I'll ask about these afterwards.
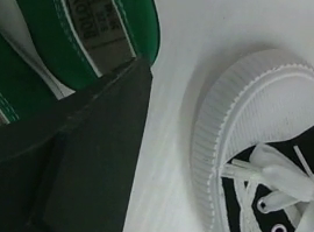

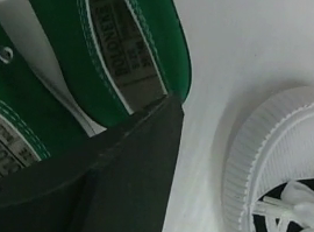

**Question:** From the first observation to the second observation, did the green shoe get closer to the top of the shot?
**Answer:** no

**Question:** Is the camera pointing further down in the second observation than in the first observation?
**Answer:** no

